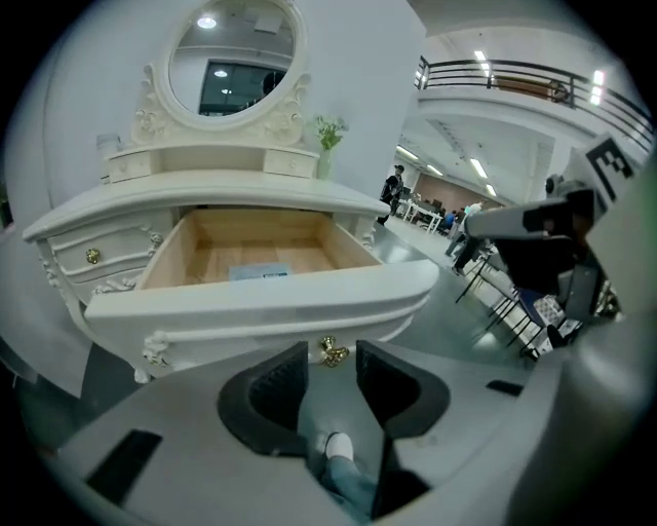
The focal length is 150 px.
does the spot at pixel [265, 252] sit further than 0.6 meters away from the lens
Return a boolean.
false
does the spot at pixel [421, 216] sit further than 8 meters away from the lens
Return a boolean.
false
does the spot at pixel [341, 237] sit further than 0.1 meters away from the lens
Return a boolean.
true
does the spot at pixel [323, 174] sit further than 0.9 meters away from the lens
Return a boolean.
false
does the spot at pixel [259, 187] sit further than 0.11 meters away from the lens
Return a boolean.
true
